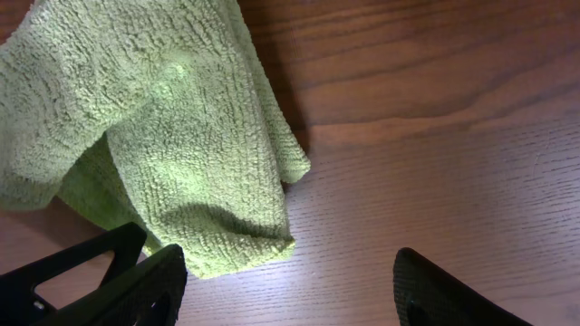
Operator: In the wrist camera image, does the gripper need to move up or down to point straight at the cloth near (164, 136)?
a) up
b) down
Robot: a
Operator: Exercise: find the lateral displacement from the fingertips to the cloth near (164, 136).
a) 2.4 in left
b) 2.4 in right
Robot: a
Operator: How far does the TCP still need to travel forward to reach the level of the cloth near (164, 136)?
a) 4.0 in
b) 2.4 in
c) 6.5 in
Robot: b
